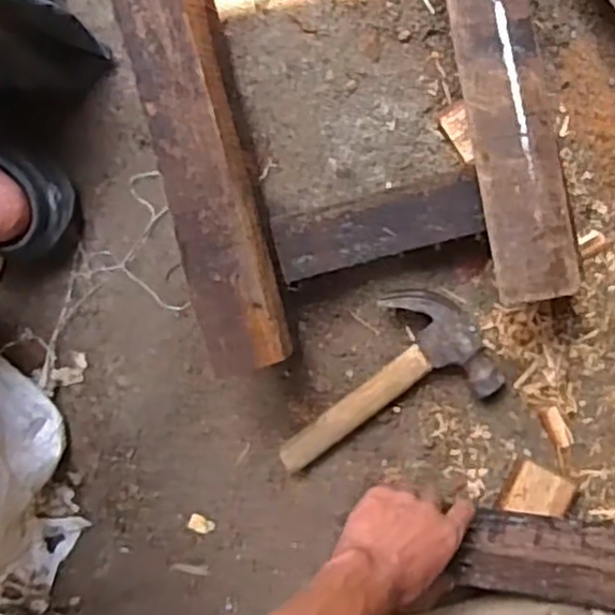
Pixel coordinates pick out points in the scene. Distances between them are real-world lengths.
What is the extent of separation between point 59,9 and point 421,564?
53.7cm

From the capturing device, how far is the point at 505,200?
1.873 feet

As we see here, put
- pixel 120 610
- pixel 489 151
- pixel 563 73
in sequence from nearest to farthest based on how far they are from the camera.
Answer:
pixel 489 151, pixel 563 73, pixel 120 610

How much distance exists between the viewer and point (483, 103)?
1.843 feet

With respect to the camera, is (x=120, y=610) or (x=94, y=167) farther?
(x=120, y=610)

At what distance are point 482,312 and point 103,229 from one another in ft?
1.222

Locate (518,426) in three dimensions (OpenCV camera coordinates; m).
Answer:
(0.195, 0.108, 0.708)

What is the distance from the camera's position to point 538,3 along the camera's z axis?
0.652 meters

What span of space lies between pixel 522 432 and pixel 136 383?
370mm

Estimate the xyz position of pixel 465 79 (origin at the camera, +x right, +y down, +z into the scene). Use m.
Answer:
(0.122, -0.176, 0.565)

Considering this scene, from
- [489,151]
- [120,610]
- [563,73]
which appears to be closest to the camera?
[489,151]

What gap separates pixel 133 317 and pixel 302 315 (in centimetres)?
16.2

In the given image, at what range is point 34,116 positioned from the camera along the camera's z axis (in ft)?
2.369

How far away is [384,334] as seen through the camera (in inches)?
28.72

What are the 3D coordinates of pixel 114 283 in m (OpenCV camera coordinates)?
(-0.185, -0.026, 0.765)

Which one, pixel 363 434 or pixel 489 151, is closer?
pixel 489 151

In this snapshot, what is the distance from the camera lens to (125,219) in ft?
2.478

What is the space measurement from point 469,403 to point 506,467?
0.218ft

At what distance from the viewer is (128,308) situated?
0.763 meters

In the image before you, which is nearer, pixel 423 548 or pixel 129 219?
pixel 423 548

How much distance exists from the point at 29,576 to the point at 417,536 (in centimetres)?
42.8

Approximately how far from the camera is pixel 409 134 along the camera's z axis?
27.06 inches

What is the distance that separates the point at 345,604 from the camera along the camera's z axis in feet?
1.688
